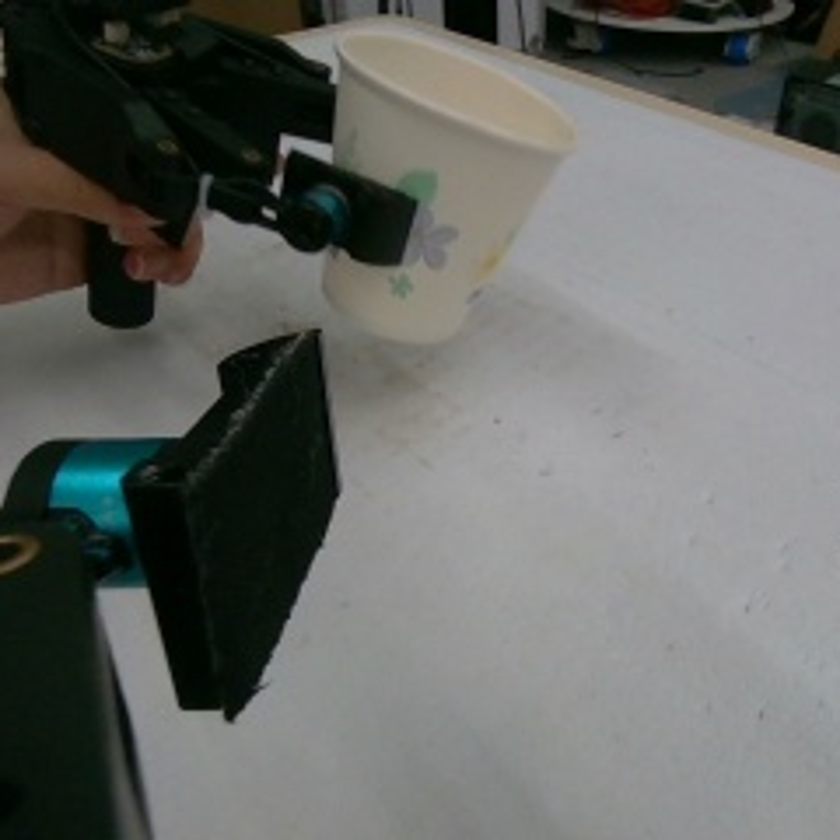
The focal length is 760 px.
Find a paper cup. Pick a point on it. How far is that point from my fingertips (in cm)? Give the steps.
Where the fingertips would meet: pixel (594, 463), depth ≈ 11.2 cm
Paper cup: pixel (449, 131), depth ≈ 21.6 cm
Forward = object depth − fingertip depth = 21.6 − 11.2 = 10.4 cm
Right of the fingertips ≈ -3.3 cm
Down from the fingertips ≈ -8.9 cm
Distance = √(forward² + right² + down²) = √(10.4² + (-3.3)² + (-8.9)²) = 14.1 cm
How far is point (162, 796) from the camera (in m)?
0.179
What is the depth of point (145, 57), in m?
0.231
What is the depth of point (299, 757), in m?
0.187
